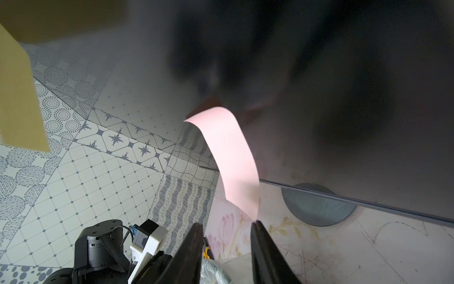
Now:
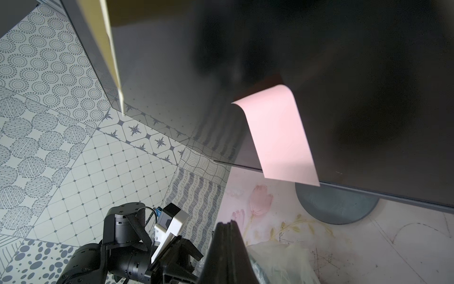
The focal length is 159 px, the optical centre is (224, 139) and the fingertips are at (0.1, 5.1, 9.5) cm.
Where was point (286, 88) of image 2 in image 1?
[227, 110]
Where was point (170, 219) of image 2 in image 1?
[146, 238]
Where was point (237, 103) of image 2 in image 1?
[190, 121]
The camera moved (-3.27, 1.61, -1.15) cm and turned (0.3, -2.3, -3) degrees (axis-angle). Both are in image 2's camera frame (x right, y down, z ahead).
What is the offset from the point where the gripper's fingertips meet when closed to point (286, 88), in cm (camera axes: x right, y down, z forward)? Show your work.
Same point in image 1: (227, 110)
Lens distortion: small
Corrected for the turn = (227, 110) rotated by (-0.3, 2.3, 3) degrees = (235, 111)
Disparity in x = 235 - 286 = -51 px
Pixels from centre = 235 - 224 = 11 px
Depth = (focal length * move right - pixels from centre * move ahead) / disparity = (159 * (-3.27) - 11 * (-1.15)) / (-51) = (-519.93 - (-12.65)) / (-51) = -507.28 / (-51) = 9.9 cm
Right of the camera: about 3.9 cm
Down from the camera: about -2.9 cm
Offset = (right, down, depth) - fingertips = (3.9, -2.9, 9.9) - (0.1, 5.1, 9.5) = (3.8, -8.0, 0.4) cm
Between the fingers? no
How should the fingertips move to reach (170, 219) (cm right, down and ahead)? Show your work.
Same point in image 1: (146, 238)
Lens distortion: small
Corrected for the turn = (146, 238) rotated by (-0.3, 2.3, 3) degrees = (149, 233)
Disparity in x = 149 - 170 = -21 px
Pixels from centre = 149 - 224 = -75 px
Depth = (focal length * move right - pixels from centre * move ahead) / disparity = (159 * (-3.27) - (-75) * (-1.15)) / (-21) = (-519.93 - 86.25) / (-21) = -606.18 / (-21) = 28.9 cm
Right of the camera: about -9.8 cm
Down from the camera: about 13.7 cm
Offset = (right, down, depth) - fingertips = (-9.8, 13.7, 28.9) - (0.1, 5.1, 9.5) = (-9.9, 8.6, 19.4) cm
Between the fingers? no
